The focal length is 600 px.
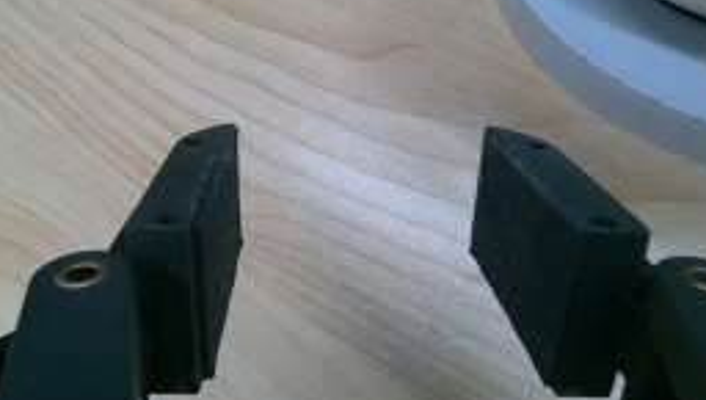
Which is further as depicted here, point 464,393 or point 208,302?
point 464,393

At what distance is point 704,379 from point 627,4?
12.8cm

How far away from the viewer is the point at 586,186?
3.36 inches

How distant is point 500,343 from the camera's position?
136mm

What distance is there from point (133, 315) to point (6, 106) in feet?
0.547

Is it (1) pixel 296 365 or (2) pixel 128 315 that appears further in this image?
(1) pixel 296 365

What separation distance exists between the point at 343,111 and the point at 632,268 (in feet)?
0.353

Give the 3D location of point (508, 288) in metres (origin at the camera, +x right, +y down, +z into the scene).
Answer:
(0.024, 0.013, 0.096)

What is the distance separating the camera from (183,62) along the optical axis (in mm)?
190

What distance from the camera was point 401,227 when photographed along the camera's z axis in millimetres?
152

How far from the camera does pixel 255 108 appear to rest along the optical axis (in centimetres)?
17.7

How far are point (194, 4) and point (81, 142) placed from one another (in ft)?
0.207

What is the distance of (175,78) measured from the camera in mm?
187

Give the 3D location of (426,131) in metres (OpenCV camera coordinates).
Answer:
(0.020, -0.019, 0.165)

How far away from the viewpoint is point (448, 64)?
17.5 centimetres

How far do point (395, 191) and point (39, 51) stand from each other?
14.1 centimetres

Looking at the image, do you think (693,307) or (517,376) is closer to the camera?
(693,307)

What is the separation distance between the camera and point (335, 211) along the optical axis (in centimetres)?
15.7

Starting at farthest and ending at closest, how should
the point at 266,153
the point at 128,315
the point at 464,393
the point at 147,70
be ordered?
1. the point at 147,70
2. the point at 266,153
3. the point at 464,393
4. the point at 128,315

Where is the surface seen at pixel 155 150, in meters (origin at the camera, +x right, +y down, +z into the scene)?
(-0.059, -0.015, 0.174)

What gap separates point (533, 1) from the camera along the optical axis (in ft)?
0.537

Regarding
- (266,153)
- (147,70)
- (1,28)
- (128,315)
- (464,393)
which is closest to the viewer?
(128,315)

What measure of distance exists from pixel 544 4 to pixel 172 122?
112 mm
